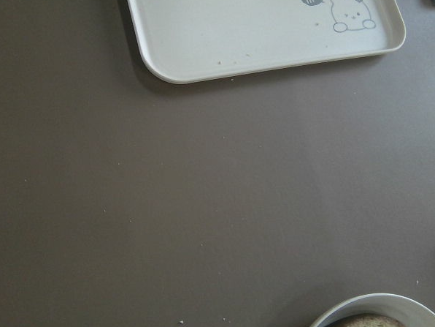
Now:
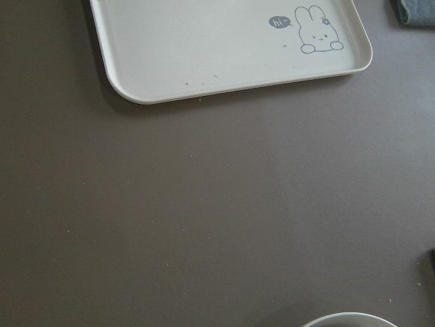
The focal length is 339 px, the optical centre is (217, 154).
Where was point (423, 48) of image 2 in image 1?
out of view
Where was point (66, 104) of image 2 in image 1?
[100, 83]
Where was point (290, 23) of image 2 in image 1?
[322, 0]
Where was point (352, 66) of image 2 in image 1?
[385, 46]
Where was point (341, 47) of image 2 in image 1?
[374, 26]
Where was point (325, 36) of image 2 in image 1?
[358, 14]
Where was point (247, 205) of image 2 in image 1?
[280, 186]
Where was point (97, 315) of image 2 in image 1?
[137, 293]
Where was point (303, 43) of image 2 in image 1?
[335, 21]
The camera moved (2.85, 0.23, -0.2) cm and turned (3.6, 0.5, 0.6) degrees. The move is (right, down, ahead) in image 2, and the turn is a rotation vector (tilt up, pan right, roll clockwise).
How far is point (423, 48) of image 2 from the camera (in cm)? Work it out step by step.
In image 1: out of view, so can't triangulate
Depth by eye ≈ 45.1 cm
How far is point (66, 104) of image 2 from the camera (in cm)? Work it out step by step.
In image 1: (100, 83)
Lens distortion: small
Without the rotation = (100, 83) rotated by (-3.6, -0.5, -0.6) degrees = (97, 106)
Parallax in x = 97 - 66 = 31 px
Pixels from centre = 97 - 217 = -120 px
Depth = (focal length * move right - pixels from centre * move ahead) / parallax = (339 * 2.85 - (-120) * (-0.2)) / 31 = (966.15 - 24) / 31 = 942.15 / 31 = 30.4 cm
